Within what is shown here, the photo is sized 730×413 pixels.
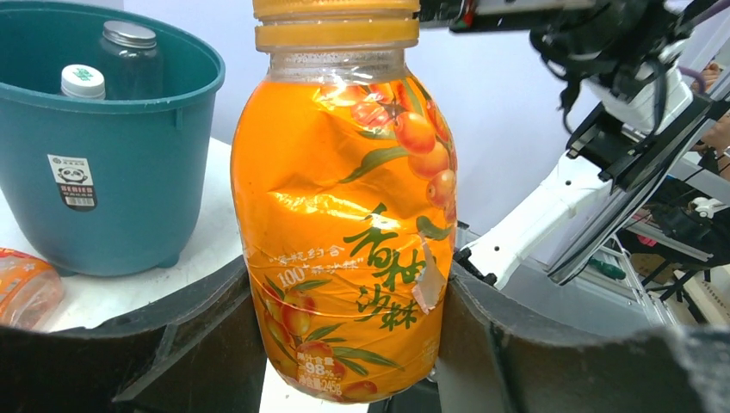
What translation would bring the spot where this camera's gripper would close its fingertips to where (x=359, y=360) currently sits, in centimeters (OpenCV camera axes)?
(0.4, 2.3, -5.0)

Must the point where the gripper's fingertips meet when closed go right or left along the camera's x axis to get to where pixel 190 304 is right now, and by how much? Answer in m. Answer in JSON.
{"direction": "left", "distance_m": 0.035}

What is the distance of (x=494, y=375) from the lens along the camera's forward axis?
0.067 meters

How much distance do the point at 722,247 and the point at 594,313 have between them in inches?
31.80

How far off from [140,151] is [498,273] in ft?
1.389

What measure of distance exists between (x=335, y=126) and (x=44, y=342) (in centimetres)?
5.8

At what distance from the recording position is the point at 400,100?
0.275 feet

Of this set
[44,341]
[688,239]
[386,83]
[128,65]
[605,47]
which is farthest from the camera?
[688,239]

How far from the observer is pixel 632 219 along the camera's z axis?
1188 mm

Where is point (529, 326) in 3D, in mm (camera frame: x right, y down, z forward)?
(32, 22, 71)

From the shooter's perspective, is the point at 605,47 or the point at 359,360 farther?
the point at 605,47

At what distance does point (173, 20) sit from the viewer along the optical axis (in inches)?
28.57

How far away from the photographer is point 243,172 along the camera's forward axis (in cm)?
8.9

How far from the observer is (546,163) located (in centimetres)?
70.3

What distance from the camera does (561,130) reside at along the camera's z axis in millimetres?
662

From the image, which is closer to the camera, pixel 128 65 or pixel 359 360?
pixel 359 360

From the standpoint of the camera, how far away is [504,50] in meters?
0.615

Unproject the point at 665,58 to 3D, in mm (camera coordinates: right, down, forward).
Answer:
(215, -108, 261)

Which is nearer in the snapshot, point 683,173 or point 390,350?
point 390,350

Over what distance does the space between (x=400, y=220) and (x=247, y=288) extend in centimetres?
5.1

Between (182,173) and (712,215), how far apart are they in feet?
4.779

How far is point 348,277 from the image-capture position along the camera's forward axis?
0.292 ft

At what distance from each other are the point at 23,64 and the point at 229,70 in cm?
37.9

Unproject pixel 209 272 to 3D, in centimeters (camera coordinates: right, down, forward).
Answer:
(-22.2, 8.8, 53.7)

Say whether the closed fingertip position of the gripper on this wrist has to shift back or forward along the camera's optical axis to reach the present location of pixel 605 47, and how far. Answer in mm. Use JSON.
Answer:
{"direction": "forward", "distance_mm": 98}

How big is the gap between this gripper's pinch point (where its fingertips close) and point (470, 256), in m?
0.368

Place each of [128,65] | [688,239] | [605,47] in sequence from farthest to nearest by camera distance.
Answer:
[688,239] > [128,65] > [605,47]
